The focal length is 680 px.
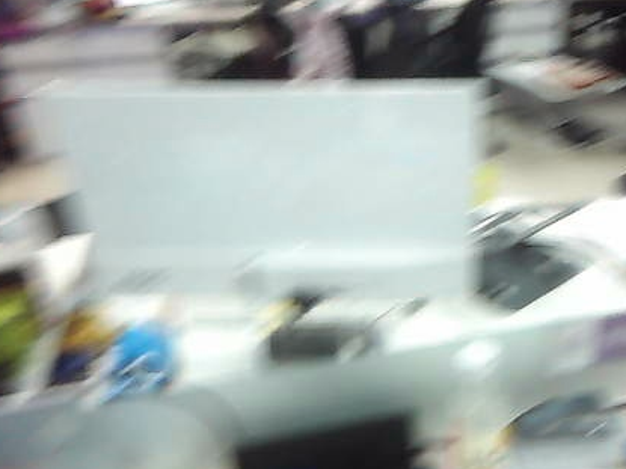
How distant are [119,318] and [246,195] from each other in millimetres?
361

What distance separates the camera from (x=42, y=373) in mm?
988

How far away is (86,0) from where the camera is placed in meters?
3.619

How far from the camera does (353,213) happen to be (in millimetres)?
923

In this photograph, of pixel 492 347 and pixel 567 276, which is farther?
pixel 567 276

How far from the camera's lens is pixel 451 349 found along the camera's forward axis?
842 millimetres

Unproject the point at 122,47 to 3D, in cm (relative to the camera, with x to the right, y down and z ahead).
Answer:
(-97.9, -97.2, 366.5)

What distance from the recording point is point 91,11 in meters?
3.629

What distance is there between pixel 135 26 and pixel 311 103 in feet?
9.967

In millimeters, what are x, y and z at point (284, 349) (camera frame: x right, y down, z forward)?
(-38, 154, 929)

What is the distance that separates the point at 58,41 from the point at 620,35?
10.671 ft

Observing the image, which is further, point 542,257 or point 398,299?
point 542,257

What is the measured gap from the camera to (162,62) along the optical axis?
370.2 centimetres

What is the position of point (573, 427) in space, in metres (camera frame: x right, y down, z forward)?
(0.343, 0.254, 0.878)

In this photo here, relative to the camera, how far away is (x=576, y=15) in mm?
4097

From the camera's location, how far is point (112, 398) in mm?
804

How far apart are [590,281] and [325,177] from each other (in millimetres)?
556

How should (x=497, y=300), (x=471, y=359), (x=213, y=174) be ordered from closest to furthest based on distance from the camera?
1. (x=471, y=359)
2. (x=213, y=174)
3. (x=497, y=300)

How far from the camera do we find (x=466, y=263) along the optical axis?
94.7 cm

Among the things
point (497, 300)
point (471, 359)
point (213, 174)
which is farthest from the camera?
point (497, 300)

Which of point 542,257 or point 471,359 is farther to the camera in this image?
point 542,257

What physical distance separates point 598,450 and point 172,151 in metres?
0.671

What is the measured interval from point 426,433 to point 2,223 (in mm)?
676
